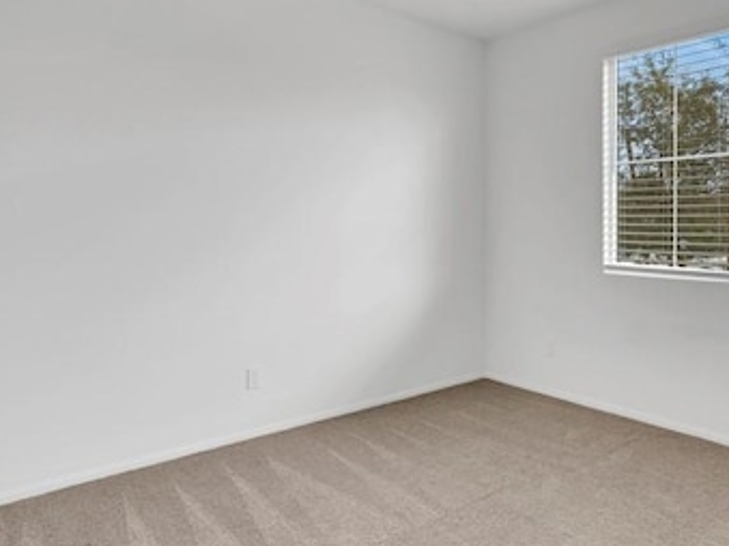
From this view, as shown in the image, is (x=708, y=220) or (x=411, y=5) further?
(x=411, y=5)

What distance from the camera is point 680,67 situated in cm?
353

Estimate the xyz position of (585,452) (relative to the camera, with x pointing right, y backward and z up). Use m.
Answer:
(1.20, -3.41, -0.96)

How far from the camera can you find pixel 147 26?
3.34 metres

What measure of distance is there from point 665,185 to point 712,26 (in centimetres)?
96

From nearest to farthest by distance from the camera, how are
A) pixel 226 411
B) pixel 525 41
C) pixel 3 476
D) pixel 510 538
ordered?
pixel 510 538, pixel 3 476, pixel 226 411, pixel 525 41

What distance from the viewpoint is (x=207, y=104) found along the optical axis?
354cm

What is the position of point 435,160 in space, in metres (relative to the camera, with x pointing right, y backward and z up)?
(0.53, -4.60, 0.83)

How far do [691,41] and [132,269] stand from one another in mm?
3333

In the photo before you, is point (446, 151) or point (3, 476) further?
point (446, 151)

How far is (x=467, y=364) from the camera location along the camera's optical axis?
16.2 ft

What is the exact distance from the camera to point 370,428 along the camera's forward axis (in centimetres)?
396

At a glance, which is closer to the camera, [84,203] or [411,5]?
[84,203]

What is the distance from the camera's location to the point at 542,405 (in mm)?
4261

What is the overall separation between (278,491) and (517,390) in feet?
6.94

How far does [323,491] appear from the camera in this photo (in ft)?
10.3

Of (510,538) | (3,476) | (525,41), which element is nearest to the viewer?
(510,538)

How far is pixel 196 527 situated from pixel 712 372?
2.71 m

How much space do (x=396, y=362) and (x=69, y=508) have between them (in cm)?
210

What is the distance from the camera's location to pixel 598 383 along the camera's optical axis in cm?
410

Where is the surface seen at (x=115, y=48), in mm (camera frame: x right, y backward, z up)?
(-1205, -3255, 1115)

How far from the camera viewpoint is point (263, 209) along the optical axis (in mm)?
3805

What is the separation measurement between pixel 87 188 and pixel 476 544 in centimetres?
238
